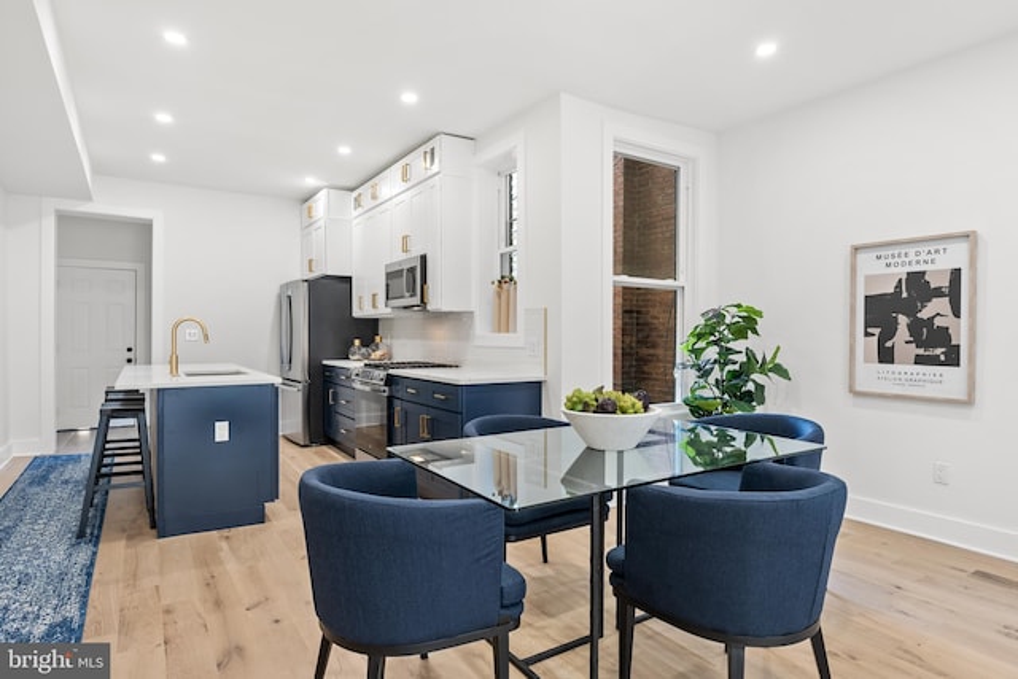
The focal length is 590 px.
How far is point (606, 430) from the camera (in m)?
2.06
